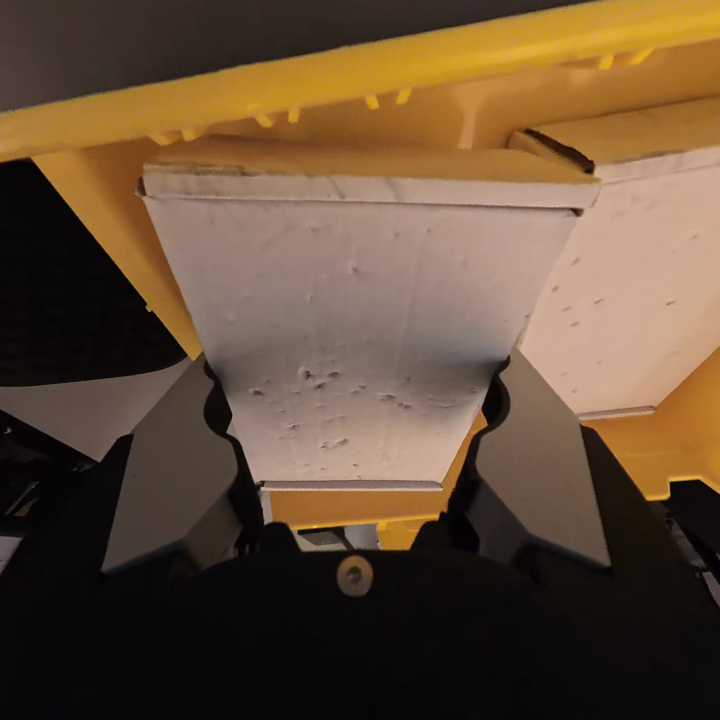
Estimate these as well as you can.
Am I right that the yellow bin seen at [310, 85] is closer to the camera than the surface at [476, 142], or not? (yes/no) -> yes
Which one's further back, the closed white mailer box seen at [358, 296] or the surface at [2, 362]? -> I think the surface at [2, 362].
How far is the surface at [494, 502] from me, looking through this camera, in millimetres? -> The surface at [494, 502] sits about 65 millimetres away.
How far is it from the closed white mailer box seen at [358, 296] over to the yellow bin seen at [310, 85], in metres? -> I'd say 0.052 metres.
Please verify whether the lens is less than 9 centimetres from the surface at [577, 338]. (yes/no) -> no
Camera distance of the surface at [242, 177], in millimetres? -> It's 68 millimetres away.
